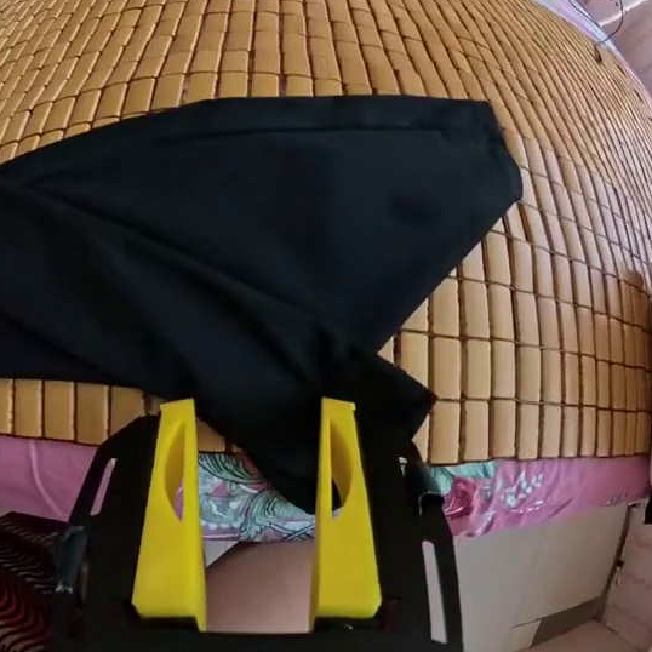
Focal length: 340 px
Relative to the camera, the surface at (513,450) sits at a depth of 21 centimeters.
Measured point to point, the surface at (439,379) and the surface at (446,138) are 18 centimeters apart.
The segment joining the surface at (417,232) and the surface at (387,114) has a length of 10 centimeters.
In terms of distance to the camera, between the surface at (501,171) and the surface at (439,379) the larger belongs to the surface at (501,171).
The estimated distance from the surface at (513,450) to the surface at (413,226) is 16 centimeters.
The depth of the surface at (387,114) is 23 centimeters.
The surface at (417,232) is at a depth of 21 centimeters.
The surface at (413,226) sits 21 centimeters from the camera.
